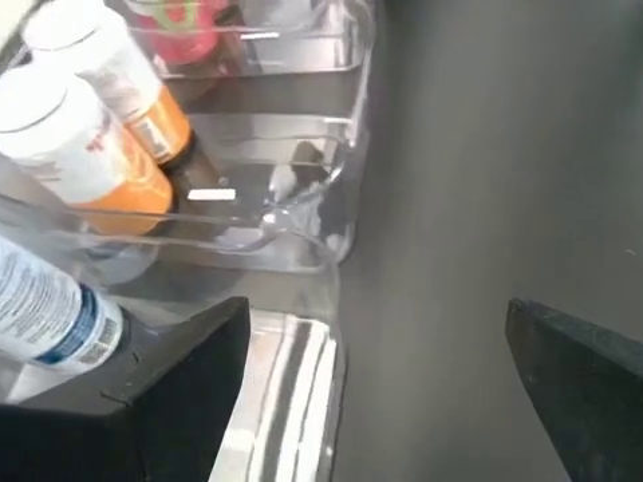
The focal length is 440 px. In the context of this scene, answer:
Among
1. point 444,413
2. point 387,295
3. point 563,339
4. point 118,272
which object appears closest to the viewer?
point 563,339

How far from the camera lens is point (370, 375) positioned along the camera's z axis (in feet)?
0.885

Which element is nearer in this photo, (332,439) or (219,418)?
(219,418)

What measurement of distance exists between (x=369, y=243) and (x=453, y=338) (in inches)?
3.47

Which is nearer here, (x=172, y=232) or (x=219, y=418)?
(x=219, y=418)

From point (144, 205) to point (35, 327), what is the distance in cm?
11.3

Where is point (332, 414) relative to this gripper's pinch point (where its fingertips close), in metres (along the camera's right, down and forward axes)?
(-0.009, 0.086, 0.155)

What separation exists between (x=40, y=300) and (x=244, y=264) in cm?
12.5

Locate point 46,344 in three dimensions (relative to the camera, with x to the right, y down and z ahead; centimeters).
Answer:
(-15.7, 5.9, 25.3)

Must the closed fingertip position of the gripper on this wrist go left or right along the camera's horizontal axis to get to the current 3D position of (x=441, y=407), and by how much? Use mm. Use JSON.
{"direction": "right", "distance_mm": 56}

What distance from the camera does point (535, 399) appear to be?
0.301ft

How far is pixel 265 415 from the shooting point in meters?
0.268

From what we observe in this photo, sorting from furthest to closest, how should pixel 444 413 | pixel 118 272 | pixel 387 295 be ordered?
pixel 118 272 → pixel 387 295 → pixel 444 413

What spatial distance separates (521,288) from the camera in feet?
0.909

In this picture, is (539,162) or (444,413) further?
(539,162)

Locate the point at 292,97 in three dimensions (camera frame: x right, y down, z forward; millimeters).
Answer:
(-25, -130, 394)

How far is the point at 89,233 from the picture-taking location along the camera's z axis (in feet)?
1.092

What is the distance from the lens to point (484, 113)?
1.145ft

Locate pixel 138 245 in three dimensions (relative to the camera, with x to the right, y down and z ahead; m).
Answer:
(-0.142, 0.004, 0.345)

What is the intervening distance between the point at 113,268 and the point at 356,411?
0.698ft

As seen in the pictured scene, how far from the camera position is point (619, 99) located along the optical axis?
33.4 centimetres

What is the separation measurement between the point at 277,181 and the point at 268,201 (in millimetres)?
20

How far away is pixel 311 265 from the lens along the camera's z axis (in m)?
0.311

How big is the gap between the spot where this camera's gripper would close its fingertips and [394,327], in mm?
179

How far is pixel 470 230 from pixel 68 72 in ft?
0.922

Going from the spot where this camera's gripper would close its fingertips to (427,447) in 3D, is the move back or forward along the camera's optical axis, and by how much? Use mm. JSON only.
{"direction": "forward", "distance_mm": 137}

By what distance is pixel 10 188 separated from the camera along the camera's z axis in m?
0.406
